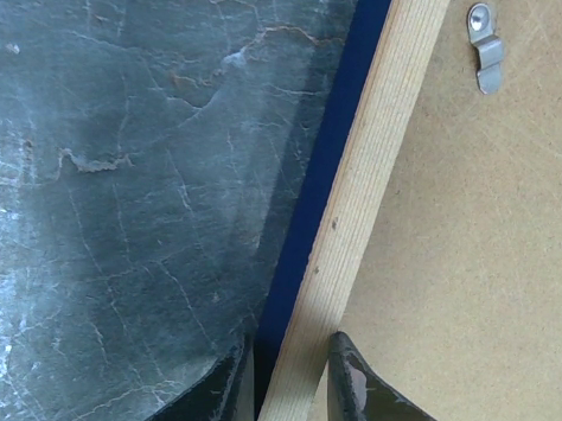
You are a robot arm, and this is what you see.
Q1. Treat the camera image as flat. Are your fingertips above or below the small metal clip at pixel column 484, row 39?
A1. below

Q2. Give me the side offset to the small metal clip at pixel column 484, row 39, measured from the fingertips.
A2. 5.2 cm right

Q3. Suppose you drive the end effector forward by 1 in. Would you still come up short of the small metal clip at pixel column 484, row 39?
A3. yes

